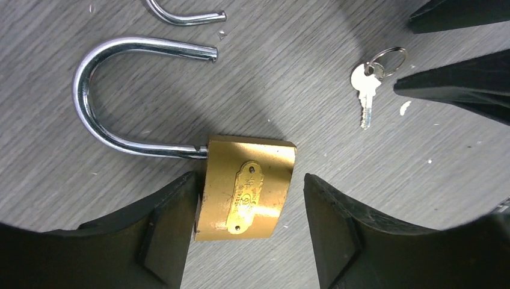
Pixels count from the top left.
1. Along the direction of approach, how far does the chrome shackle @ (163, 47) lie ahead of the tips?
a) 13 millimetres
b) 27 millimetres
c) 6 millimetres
b
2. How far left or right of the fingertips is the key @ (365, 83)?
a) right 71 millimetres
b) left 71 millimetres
a
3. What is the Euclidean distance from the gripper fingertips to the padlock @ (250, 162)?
19 millimetres
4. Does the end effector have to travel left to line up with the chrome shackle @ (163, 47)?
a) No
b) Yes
b
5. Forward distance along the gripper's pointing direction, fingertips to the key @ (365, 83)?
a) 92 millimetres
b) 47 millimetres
b
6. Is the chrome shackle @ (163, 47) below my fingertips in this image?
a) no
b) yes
a
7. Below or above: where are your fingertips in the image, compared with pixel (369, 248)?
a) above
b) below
a
